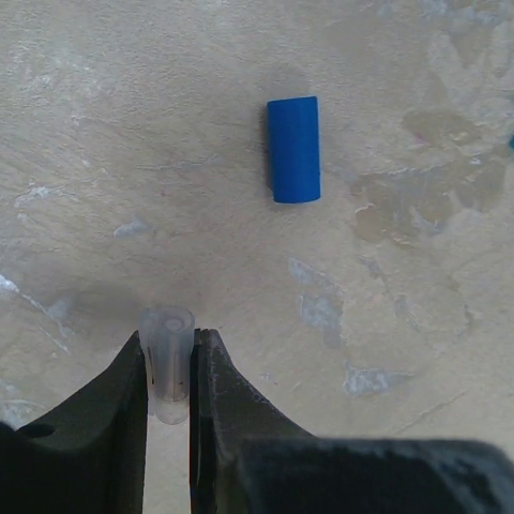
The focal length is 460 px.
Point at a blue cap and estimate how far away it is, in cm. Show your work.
Pixel: (292, 129)
Edges: (291, 98), (297, 202)
Apparent size = sqrt((297 - 291)^2 + (202 - 98)^2) = 104 px
Physical size: about 3.0 cm
Depth = focal length * physical size / apparent size = 460 * 3.0 / 104 = 13.3 cm
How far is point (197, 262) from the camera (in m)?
0.16
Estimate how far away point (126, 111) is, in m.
0.14
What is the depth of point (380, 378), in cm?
17.9
